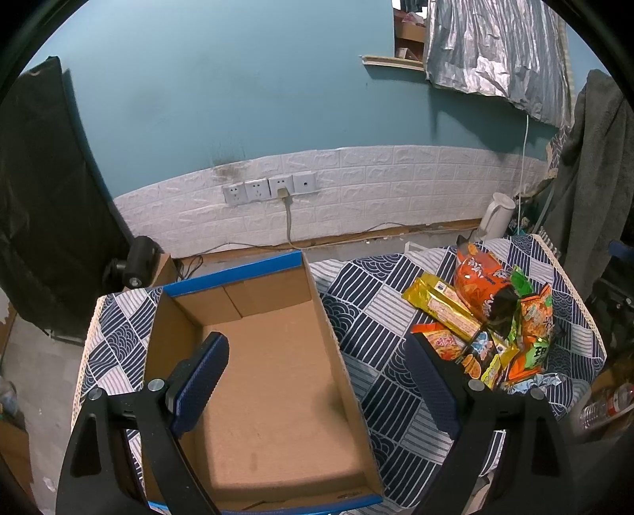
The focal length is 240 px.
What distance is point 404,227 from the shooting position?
1.03 metres

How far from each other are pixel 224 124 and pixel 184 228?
1.538 feet

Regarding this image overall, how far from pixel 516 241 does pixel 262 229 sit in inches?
34.59

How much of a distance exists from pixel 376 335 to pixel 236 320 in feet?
0.75

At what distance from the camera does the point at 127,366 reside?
33.0 cm

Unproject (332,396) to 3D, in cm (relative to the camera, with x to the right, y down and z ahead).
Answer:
(2.3, 17.1, 29.0)

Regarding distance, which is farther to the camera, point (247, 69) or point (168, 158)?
point (168, 158)

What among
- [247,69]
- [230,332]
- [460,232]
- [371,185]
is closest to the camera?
[230,332]

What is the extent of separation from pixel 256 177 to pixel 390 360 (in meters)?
0.72

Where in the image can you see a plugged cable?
(284, 193)

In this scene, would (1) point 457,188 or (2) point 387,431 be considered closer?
(2) point 387,431

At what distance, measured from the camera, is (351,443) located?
24.2cm

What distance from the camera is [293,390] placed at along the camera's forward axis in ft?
0.99

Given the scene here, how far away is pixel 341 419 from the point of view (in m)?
0.27

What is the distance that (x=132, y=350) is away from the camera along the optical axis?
1.159ft

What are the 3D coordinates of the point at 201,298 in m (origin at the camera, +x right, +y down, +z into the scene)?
(-0.177, 0.048, 0.344)

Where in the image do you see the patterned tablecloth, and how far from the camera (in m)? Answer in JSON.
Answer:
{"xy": [369, 301], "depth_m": 0.385}

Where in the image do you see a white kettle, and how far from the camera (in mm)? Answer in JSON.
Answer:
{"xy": [495, 216], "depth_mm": 816}

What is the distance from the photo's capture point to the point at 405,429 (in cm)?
24.3

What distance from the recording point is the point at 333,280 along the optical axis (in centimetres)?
41.8
